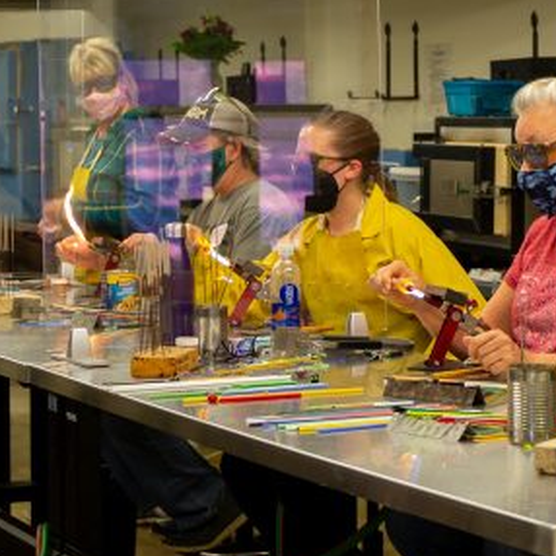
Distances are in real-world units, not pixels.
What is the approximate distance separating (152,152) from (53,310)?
605 mm

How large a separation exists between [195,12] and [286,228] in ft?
3.69

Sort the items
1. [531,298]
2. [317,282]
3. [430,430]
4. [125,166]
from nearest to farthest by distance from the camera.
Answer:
[430,430], [531,298], [317,282], [125,166]

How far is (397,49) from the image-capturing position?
30.2ft

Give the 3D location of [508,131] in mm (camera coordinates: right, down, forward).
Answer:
(825, -526, 6639)

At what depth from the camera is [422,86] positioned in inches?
356

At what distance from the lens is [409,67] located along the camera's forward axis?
9143mm

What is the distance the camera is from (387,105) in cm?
928

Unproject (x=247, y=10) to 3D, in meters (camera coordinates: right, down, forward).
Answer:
(-0.10, -0.92, 6.37)

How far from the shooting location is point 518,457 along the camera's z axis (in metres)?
3.18

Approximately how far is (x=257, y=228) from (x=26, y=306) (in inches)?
31.4

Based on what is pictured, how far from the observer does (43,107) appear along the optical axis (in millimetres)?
6864

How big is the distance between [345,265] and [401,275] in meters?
0.45

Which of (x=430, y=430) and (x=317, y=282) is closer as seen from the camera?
(x=430, y=430)

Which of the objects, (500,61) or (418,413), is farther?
(500,61)

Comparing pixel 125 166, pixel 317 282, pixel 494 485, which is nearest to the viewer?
pixel 494 485

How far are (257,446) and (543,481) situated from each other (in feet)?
2.17

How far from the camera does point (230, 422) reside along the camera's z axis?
12.0 ft

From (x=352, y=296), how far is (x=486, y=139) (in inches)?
74.4

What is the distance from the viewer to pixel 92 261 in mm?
6162

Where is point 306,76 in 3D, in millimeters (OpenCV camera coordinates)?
(95, -679, 6257)

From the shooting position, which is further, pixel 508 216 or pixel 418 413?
pixel 508 216

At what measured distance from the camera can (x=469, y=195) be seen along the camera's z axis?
22.1 feet
